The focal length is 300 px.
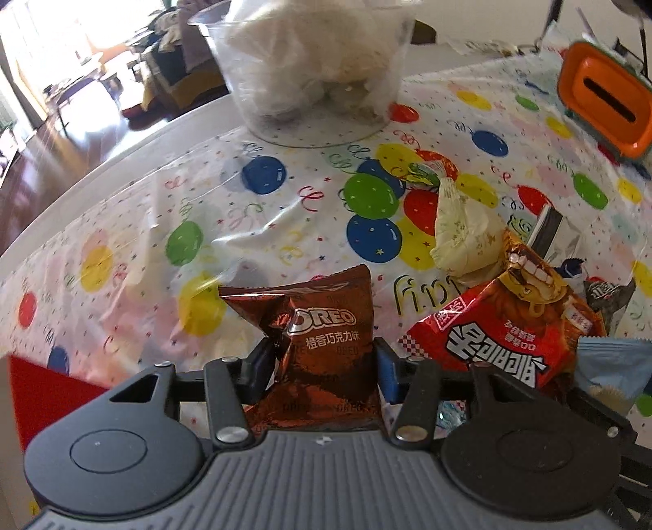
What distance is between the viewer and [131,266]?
0.237 metres

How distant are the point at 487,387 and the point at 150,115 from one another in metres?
2.352

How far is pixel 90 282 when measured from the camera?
0.233 metres

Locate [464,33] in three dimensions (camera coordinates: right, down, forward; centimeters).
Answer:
(43.4, -73.1, 64.7)

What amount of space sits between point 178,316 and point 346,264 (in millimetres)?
132

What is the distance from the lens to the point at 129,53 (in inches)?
94.82

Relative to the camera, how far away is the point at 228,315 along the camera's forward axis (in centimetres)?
20.9

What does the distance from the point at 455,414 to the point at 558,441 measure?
12.5 cm

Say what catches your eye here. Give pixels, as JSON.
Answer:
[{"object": "clear bowl", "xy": [310, 69]}]

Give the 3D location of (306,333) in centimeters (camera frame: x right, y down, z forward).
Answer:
(-0.7, 2.7, 13.0)

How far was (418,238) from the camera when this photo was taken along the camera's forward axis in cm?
22.9

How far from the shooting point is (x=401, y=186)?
0.842 feet

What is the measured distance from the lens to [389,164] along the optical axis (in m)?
0.270

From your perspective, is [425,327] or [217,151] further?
[217,151]

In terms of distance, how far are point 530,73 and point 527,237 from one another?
42.3 cm

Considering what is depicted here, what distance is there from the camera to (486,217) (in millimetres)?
172

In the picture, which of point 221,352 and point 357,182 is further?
point 357,182

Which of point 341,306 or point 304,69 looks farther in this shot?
point 304,69
